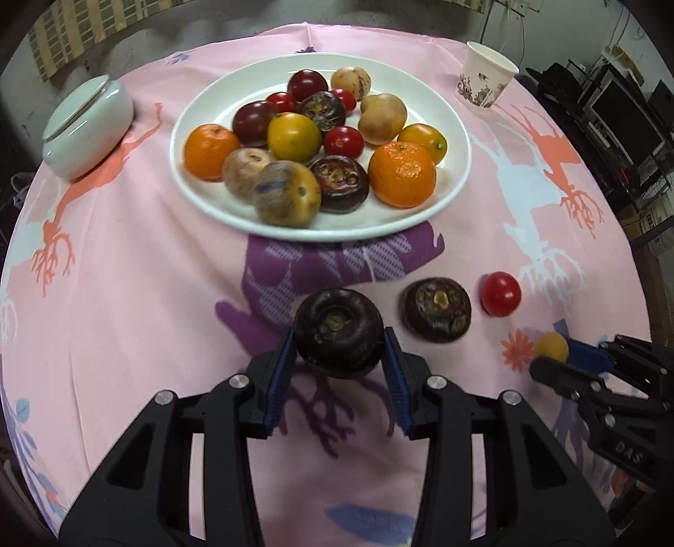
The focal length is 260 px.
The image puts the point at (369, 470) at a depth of 12 cm.
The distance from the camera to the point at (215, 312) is 14 cm.
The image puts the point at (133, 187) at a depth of 17 cm.
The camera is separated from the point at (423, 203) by 17 cm.
